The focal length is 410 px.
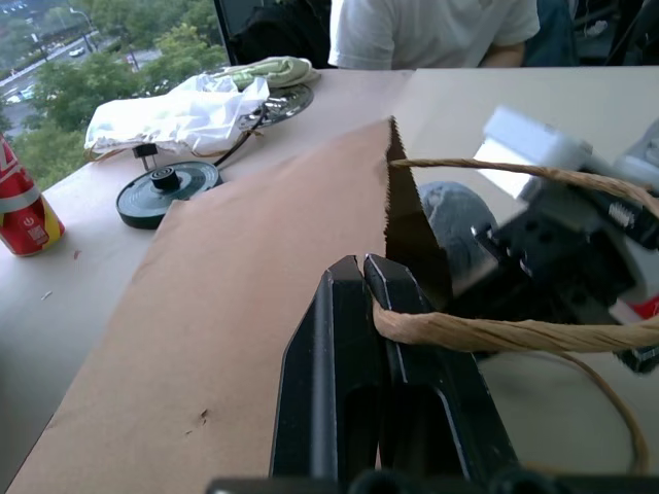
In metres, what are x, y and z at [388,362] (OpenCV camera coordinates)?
(0.009, 0.017, 0.062)

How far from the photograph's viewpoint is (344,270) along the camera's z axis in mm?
83

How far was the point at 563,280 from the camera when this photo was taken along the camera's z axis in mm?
165

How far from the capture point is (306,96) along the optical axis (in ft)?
2.15

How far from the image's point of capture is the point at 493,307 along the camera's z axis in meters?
0.18

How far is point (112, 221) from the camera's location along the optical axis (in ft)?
1.44

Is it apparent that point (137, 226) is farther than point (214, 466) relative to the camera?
Yes

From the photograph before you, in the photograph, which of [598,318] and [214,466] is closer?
[214,466]

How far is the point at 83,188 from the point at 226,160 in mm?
186

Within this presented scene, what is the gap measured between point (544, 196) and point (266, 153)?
0.40 m

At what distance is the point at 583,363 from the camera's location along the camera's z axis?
0.24 metres

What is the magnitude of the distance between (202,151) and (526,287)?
1.439 feet

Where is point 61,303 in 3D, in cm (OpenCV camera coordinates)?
(-24.5, 4.8, 35.6)

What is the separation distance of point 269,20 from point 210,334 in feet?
2.98

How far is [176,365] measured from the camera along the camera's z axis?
0.14 meters

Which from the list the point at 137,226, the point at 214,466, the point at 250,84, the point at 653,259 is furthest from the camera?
the point at 250,84

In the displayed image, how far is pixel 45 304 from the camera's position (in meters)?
0.36

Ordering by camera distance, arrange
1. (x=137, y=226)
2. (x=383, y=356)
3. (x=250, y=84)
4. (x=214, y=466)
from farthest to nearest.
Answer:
(x=250, y=84), (x=137, y=226), (x=214, y=466), (x=383, y=356)

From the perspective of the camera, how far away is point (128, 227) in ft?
1.40

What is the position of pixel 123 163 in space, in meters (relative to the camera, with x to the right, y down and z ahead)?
(-0.289, -0.120, 0.548)

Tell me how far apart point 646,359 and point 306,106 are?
21.84 inches

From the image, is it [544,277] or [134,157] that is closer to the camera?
[544,277]

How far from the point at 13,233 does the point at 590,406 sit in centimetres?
50.6
